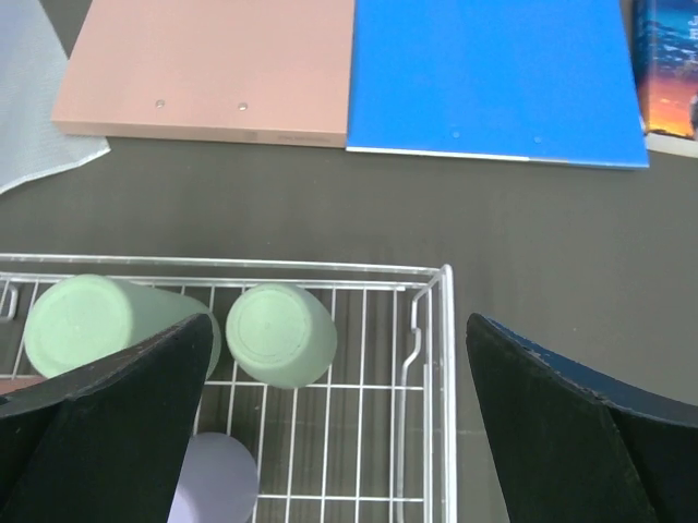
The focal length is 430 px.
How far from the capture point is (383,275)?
423 mm

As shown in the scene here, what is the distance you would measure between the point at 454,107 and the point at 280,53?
0.199 m

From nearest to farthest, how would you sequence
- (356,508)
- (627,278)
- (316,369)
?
(316,369)
(356,508)
(627,278)

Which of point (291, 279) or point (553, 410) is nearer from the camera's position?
point (553, 410)

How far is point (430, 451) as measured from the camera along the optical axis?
0.354m

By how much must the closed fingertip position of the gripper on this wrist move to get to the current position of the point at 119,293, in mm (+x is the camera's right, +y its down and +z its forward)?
(-126, -4, 90)

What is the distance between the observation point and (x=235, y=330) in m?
0.261

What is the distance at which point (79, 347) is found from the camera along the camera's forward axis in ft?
0.753

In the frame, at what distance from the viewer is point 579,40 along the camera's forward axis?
0.489 meters

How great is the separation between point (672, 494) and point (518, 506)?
5.5 cm

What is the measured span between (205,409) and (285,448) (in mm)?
80

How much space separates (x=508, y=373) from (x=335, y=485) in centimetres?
30.7

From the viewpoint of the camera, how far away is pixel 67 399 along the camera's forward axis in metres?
0.075

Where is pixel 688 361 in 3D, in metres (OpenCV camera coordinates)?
(0.325, 0.092, 0.403)

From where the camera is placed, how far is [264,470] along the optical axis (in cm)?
37.1

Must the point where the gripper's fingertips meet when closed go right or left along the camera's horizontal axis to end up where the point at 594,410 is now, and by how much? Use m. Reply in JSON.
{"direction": "right", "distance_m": 0.046}

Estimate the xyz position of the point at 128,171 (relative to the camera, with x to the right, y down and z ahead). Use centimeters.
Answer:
(-23.4, -9.9, 44.9)

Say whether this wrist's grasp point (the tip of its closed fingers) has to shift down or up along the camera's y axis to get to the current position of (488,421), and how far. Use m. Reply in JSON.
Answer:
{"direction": "down", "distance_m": 0.026}

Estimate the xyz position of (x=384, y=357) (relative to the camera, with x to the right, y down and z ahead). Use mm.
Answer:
(33, 87, 399)

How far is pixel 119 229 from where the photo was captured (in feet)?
1.416

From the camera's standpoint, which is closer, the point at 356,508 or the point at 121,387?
the point at 121,387

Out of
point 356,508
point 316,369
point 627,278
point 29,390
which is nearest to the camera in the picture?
point 29,390

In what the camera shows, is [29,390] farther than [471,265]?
No

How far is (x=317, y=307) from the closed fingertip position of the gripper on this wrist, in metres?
0.140

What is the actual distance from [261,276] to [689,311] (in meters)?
0.424

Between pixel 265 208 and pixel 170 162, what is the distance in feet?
0.382

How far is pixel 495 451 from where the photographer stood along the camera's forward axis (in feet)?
0.396
